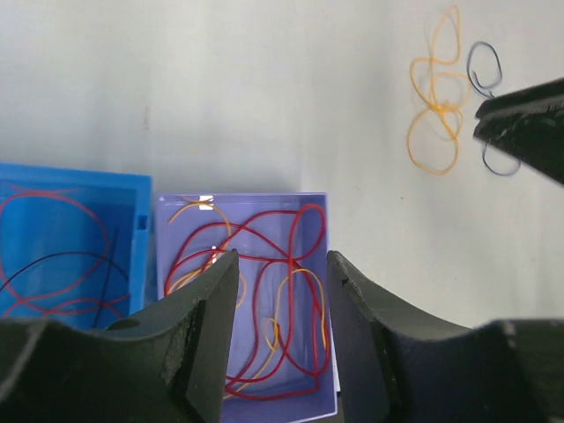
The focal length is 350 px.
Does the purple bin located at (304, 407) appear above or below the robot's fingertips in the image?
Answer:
Below.
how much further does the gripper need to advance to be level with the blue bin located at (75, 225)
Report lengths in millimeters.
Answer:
Around 126mm.
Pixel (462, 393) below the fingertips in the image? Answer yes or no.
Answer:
Yes.
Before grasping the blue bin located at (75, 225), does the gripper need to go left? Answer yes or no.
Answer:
Yes.
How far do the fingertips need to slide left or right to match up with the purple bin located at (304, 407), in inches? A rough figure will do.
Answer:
1in to the right.
